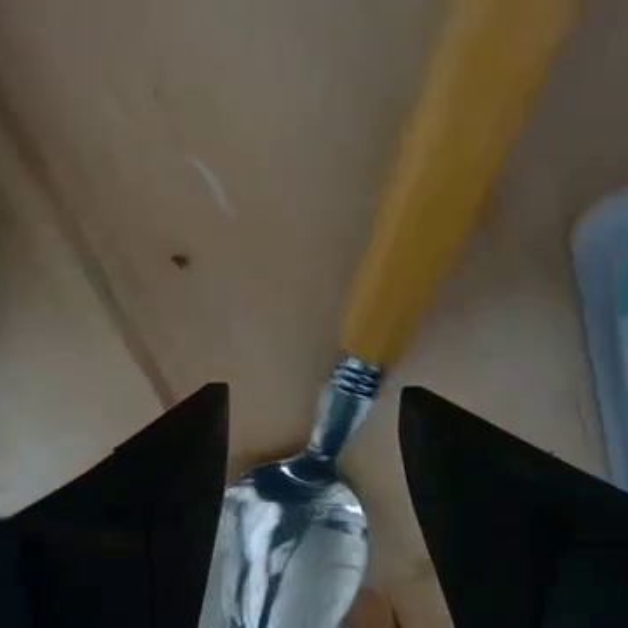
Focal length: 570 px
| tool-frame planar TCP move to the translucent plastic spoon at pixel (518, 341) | Not in view. |
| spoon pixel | (297, 522) |
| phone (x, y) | Phone not visible. |
